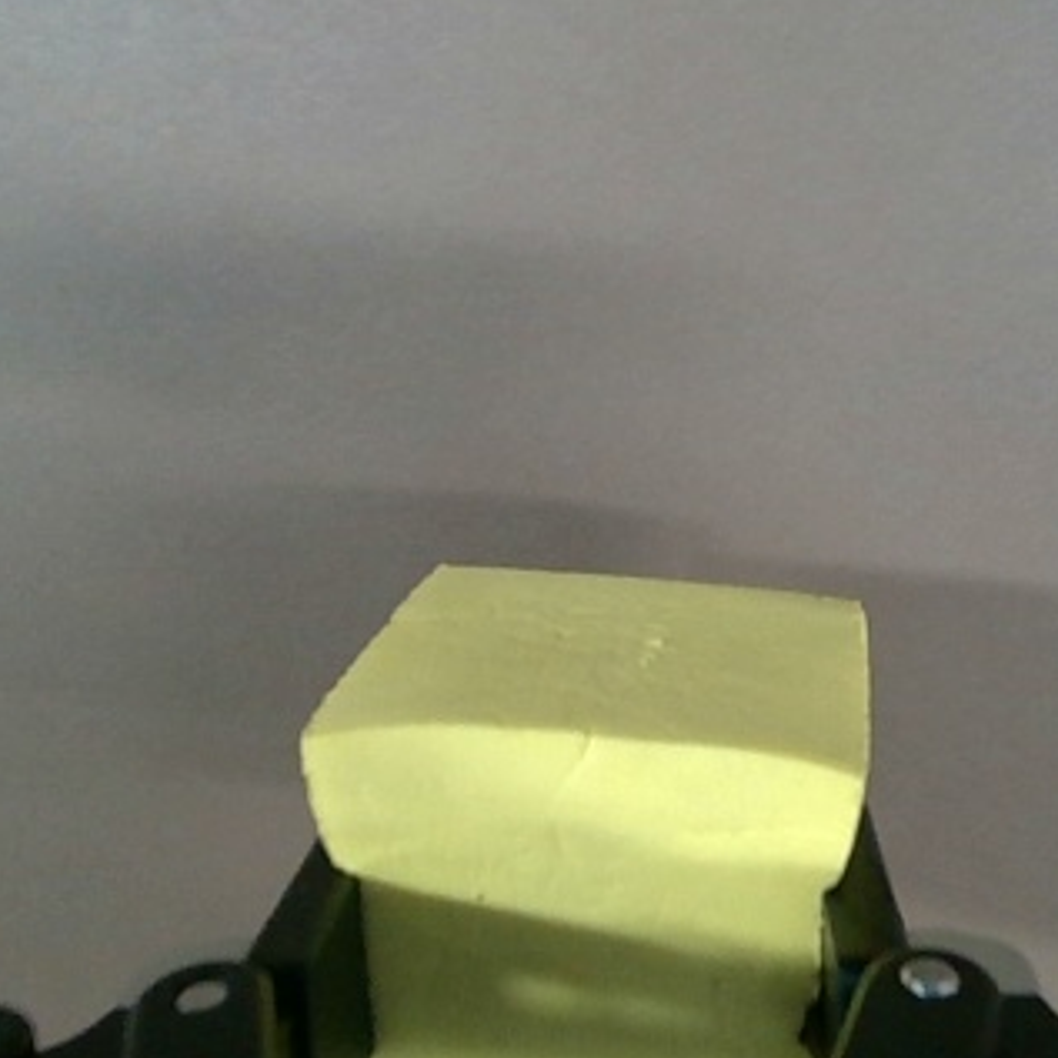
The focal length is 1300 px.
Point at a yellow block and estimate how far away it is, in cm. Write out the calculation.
Position in the image: (585, 785)
Edges: (358, 877), (836, 877)
Size in pixels = 836 - 358 = 478 px
True size: about 5.1 cm
Depth = focal length * true size / size in pixels = 1300 * 5.1 / 478 = 13.9 cm
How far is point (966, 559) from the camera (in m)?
0.253
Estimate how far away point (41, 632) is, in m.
0.283
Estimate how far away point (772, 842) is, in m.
0.130
